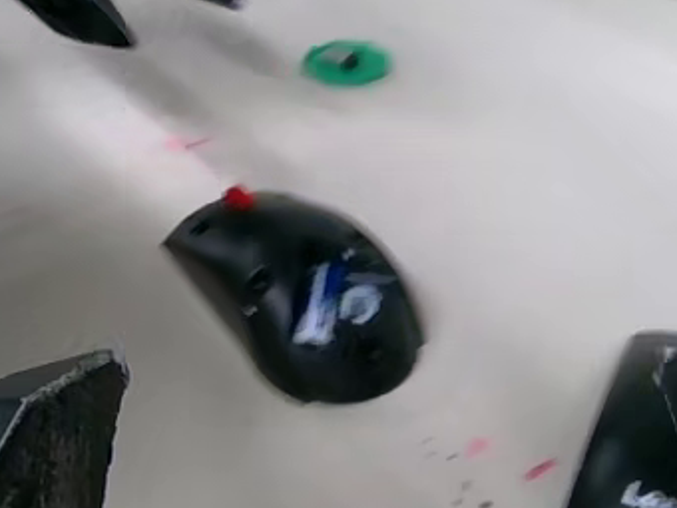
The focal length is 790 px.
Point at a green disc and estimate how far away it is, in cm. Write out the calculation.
Position in the image: (337, 62)
Edges: (303, 62), (389, 62)
Size in pixels = 389 − 303 = 86 px
Physical size ≈ 4.6 cm
Distance from the camera = focal length × physical size / size in pixels = 790 × 4.6 / 86 = 42.3 cm
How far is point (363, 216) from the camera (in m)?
0.324
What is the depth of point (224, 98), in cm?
40.2
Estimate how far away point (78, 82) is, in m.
0.419
